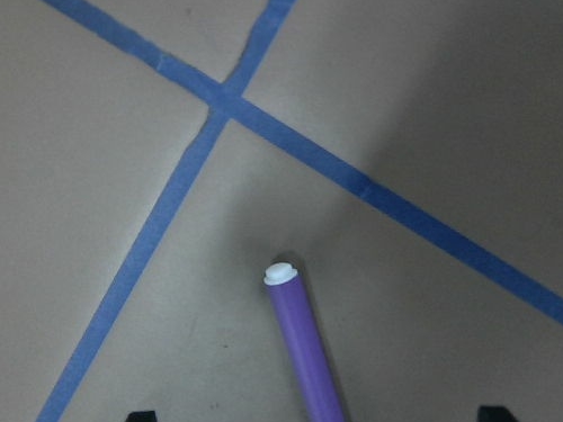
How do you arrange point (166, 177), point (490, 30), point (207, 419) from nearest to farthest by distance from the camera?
1. point (490, 30)
2. point (166, 177)
3. point (207, 419)

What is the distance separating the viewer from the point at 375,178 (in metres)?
0.224

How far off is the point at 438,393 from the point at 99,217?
17.6 centimetres

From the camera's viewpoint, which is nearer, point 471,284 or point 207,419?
point 471,284

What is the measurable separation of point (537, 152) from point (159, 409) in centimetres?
20.9

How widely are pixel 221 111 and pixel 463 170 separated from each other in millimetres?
105

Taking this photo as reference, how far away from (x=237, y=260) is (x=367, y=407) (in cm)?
9.4

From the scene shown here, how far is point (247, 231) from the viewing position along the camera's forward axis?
0.233 metres

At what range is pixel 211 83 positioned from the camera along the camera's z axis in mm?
222

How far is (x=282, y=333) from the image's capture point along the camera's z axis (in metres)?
0.234

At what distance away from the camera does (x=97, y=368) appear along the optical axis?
25.3cm

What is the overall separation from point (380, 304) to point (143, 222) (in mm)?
113

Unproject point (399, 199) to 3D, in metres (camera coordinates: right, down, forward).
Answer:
(0.050, -0.005, 0.225)

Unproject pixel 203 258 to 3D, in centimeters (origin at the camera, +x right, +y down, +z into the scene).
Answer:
(-3.6, 2.2, 23.8)

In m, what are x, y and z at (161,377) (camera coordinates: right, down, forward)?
(-0.059, 0.081, 0.251)

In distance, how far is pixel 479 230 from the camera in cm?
22.5

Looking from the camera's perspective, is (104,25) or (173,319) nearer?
(104,25)

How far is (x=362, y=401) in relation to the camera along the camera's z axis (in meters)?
0.245

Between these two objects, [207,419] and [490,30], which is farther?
[207,419]

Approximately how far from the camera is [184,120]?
226 mm

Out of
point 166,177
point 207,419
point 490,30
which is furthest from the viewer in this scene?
point 207,419

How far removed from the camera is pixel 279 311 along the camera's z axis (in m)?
0.228

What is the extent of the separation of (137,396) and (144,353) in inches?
0.94
